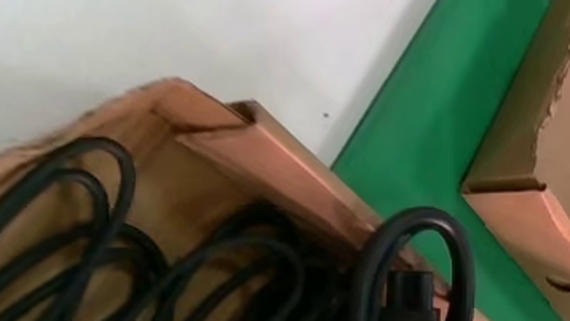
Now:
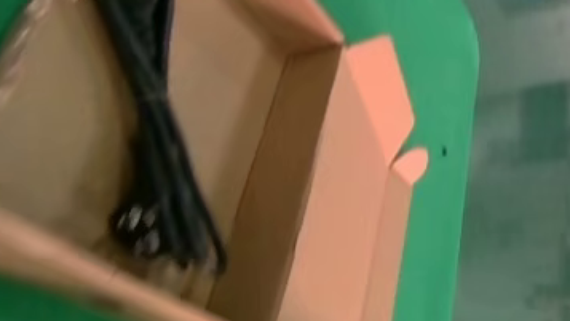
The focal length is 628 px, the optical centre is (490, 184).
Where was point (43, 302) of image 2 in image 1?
[515, 274]
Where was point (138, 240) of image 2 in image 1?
out of view
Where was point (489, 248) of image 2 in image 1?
out of view
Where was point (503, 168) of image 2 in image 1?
out of view
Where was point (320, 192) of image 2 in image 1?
out of view
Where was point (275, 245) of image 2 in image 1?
out of view
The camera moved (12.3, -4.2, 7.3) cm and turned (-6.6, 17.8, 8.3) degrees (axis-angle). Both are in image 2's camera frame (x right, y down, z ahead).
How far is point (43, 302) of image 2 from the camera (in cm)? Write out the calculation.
Same point in image 1: (515, 274)
Lens distortion: too large to triangulate
Depth by eye: about 30.9 cm
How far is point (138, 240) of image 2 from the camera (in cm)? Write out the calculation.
Same point in image 1: out of view, so can't triangulate
Depth by eye: about 33.9 cm
